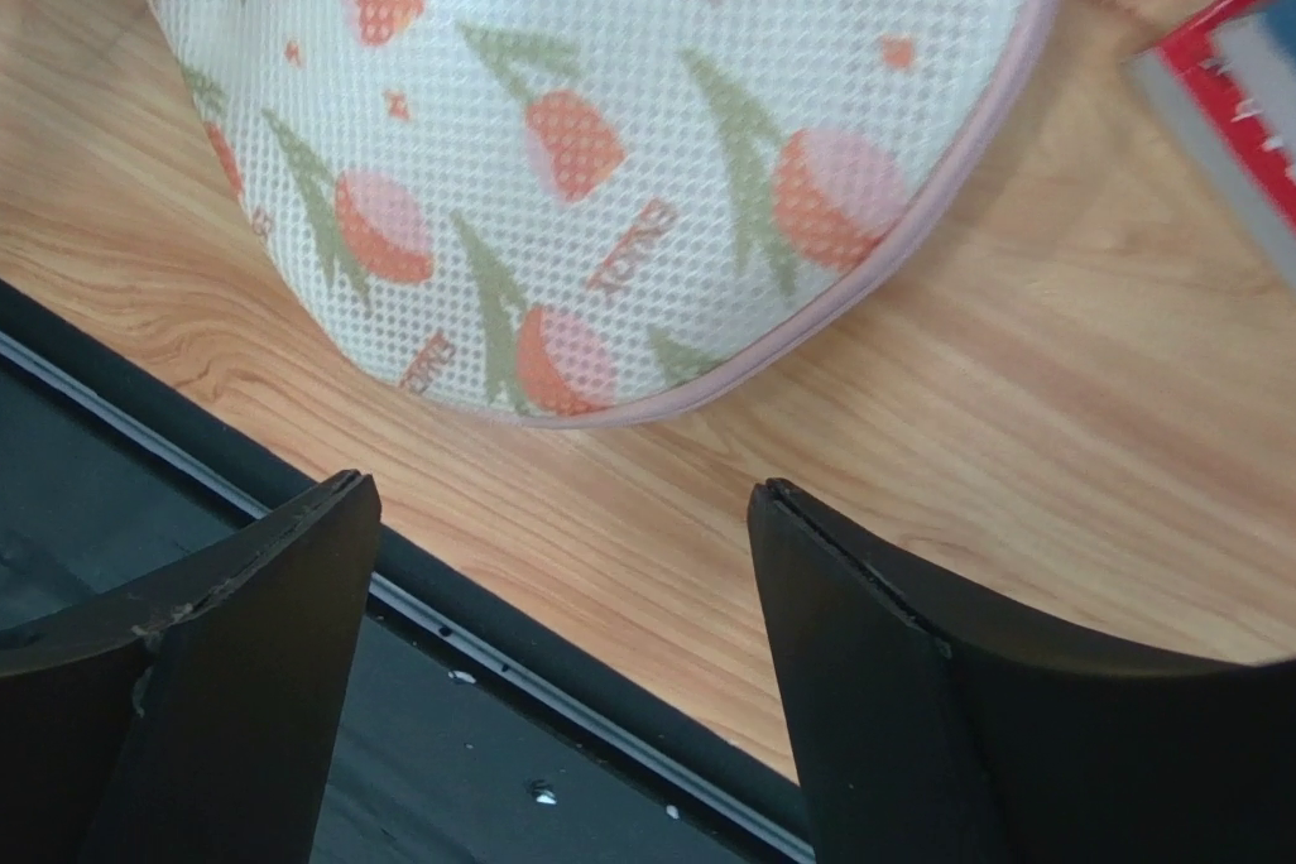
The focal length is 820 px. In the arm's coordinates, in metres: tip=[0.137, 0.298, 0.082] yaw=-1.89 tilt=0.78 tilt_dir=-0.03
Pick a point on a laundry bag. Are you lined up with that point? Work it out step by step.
Laundry bag: pixel (591, 161)
Where the gripper would land, going straight down: (637, 433)
Offset right in the image: about 0.001 m
Offset up in the image: about 0.064 m
Image right, in the arm's axes = (cos(yaw), sin(yaw)) = (cos(-1.89), sin(-1.89)) = (-0.314, -0.949)
Image up, in the arm's axes = (-sin(yaw), cos(yaw)) = (0.949, -0.314)
Move = offset right * image right + offset up * image up = 0.001 * (-0.314, -0.949) + 0.064 * (0.949, -0.314) = (0.060, -0.021) m
Target = tip + move = (0.137, 0.298) + (0.060, -0.021) = (0.197, 0.277) m
Distance to move = sqrt(0.060^2 + (-0.021)^2) = 0.064 m
Lined up (within 0.02 m)? 0.064 >= 0.02, so no
